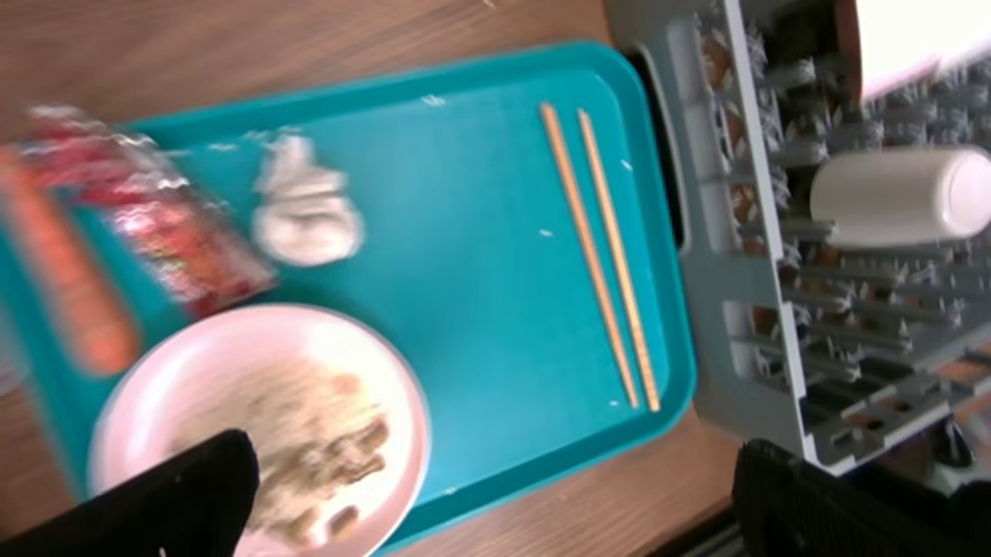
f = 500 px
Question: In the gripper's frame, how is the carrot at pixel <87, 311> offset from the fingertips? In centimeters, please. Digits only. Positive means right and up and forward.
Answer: -21.7, -5.9, 15.8

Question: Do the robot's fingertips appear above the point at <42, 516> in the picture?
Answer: yes

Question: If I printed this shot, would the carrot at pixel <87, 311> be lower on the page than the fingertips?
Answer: no

